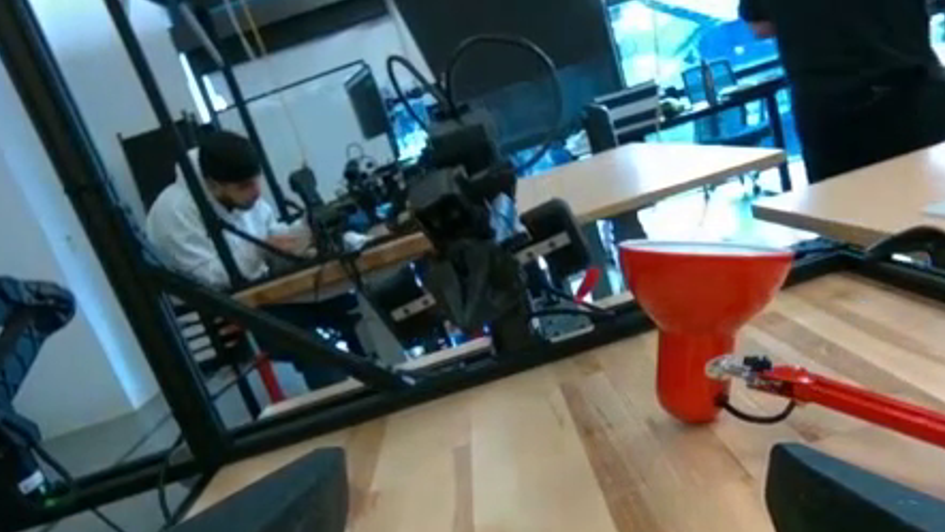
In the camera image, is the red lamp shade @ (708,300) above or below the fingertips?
Above.
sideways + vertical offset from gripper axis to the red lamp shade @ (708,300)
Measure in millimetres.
Right 113 millimetres and down 65 millimetres.
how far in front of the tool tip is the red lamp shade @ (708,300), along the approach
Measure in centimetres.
About 35.1 centimetres.
